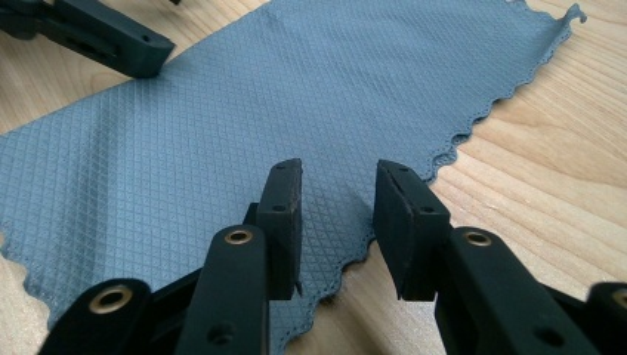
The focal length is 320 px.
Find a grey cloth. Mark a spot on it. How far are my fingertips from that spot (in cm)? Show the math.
Where the fingertips would meet: pixel (338, 196), depth: about 11.2 cm
Grey cloth: pixel (342, 85), depth: about 14.4 cm
Forward = object depth - fingertip depth = 14.4 - 11.2 = 3.2 cm
Right of the fingertips: about 0.4 cm
Down from the fingertips: about -4.8 cm
Straight-line distance = sqrt(forward^2 + right^2 + down^2) = sqrt(3.2^2 + 0.4^2 + (-4.8)^2) = 5.8 cm
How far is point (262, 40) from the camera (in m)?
0.159
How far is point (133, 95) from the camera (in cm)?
13.6
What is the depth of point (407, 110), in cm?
13.7
